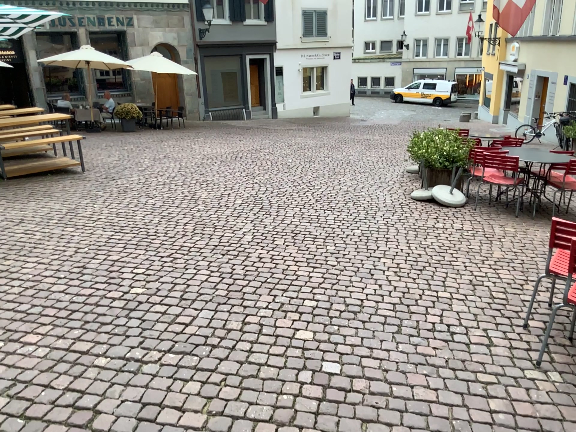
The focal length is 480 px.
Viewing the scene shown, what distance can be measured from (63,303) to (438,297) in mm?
2676

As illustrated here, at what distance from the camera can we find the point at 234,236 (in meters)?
4.95

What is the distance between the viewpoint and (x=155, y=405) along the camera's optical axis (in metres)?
2.23

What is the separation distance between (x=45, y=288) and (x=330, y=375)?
2.27 meters

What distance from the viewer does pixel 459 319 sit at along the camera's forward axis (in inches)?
125

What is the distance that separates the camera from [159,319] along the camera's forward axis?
10.1 feet

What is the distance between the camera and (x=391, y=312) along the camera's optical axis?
3.25 meters

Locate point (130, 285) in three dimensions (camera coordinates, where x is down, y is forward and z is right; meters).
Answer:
(0.52, 3.58, -1.15)

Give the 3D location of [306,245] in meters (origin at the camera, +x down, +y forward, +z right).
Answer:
(0.29, 4.72, 0.23)

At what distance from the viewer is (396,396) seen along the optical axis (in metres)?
2.34

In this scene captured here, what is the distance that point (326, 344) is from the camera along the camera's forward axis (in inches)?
111

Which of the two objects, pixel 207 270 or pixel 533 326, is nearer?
pixel 533 326

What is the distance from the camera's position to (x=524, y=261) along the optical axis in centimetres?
447

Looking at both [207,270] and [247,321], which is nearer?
[247,321]

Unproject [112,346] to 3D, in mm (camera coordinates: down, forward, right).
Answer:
(748, 2740, -980)

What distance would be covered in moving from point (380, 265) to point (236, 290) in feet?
4.44

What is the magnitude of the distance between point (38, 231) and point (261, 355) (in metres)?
3.34

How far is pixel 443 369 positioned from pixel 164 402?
57.7 inches

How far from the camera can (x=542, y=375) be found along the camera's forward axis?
2537mm

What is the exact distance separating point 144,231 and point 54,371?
2598mm
